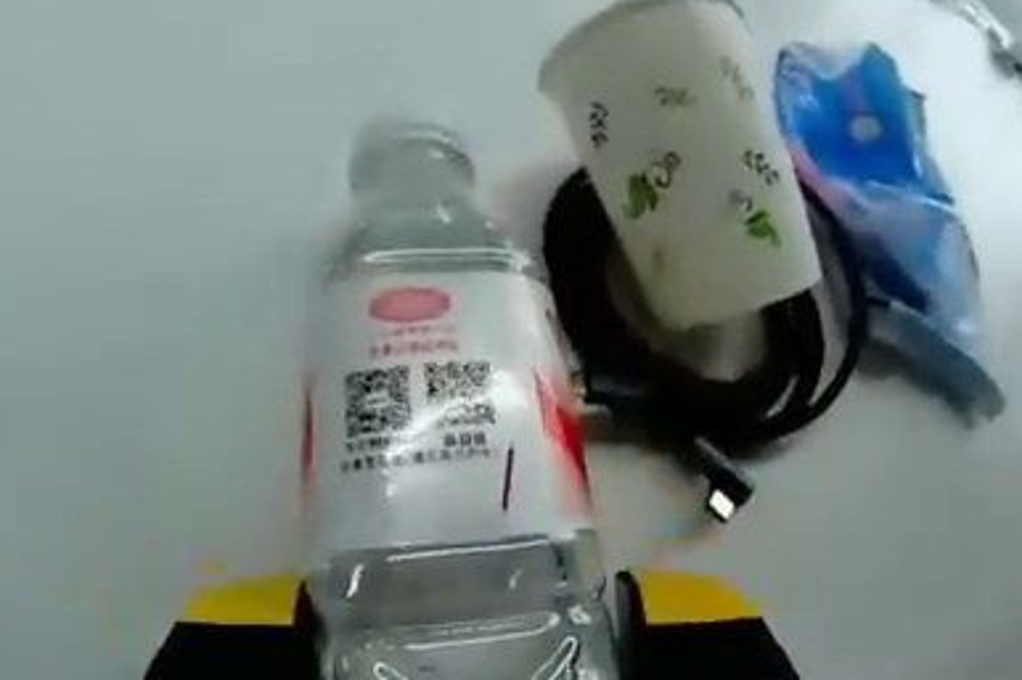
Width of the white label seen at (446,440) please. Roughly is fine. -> ~5 centimeters
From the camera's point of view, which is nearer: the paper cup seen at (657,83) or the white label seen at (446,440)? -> The white label
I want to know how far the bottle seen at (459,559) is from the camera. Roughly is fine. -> ~8 centimeters
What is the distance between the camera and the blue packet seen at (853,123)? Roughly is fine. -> ~20 centimeters
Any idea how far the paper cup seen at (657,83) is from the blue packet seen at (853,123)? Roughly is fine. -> ~17 centimeters
